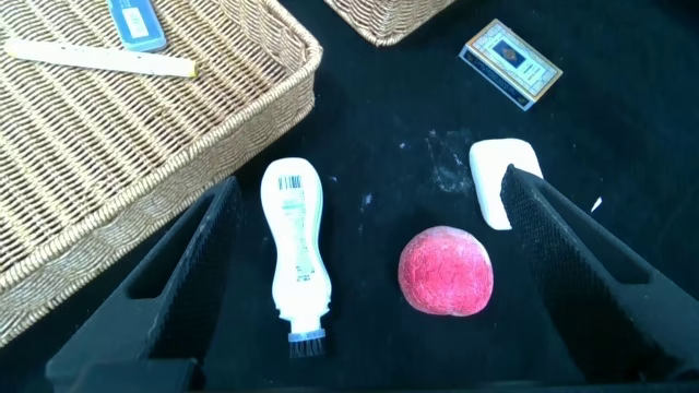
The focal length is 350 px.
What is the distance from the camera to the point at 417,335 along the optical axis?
0.281 meters

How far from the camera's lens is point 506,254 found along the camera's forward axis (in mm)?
317

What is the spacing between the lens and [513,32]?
0.421m

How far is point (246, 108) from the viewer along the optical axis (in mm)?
256

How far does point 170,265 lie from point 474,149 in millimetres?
310

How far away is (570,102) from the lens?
39.5cm

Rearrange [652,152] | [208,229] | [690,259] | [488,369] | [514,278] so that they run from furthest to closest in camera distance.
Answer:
[652,152]
[690,259]
[514,278]
[488,369]
[208,229]

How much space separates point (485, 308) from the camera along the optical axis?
29.7cm

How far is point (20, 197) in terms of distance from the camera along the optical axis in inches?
10.55

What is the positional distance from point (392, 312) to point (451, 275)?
7.2 cm

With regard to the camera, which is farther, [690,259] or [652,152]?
[652,152]

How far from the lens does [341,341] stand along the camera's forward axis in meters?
0.271

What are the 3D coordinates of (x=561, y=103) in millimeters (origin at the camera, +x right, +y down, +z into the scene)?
(246, -103, 392)

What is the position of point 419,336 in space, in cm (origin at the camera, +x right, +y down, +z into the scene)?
(6.2, 11.3, 28.1)

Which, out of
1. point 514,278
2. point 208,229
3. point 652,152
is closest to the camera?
point 208,229

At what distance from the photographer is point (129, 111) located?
30.5 cm

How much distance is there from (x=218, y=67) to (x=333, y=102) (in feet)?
0.374

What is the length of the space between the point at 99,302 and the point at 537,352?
34.6cm

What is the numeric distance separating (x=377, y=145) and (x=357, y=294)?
140mm

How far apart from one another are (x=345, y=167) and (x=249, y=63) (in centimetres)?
14.0

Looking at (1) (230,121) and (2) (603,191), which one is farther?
(2) (603,191)

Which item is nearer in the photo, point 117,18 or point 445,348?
point 445,348

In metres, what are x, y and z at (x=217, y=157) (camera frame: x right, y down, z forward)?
(-0.095, -0.029, 0.268)
